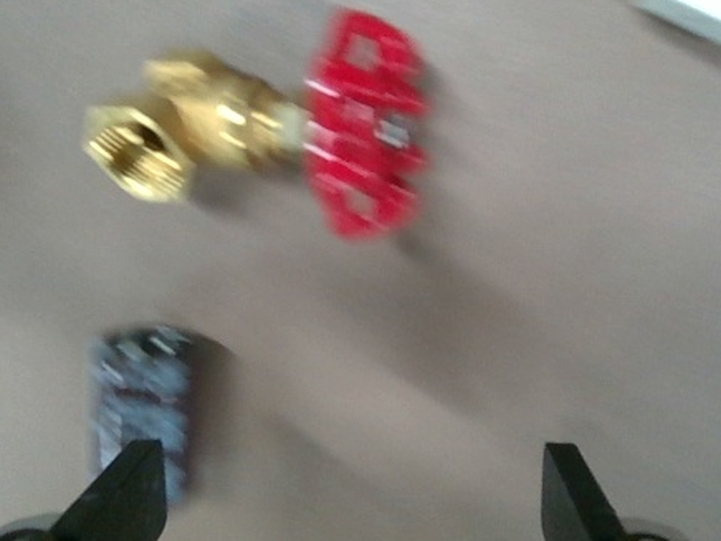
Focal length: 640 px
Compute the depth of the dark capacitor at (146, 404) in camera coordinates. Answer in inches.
Approximately 7.0 in.
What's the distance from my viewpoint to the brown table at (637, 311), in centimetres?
I'd say 16.9 cm.
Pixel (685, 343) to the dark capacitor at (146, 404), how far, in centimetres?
It comes to 14.6 cm.
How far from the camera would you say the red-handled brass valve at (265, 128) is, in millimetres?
The depth is 148 mm.
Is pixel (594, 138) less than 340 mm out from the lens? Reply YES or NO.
YES
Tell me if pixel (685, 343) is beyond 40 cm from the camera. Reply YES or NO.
NO
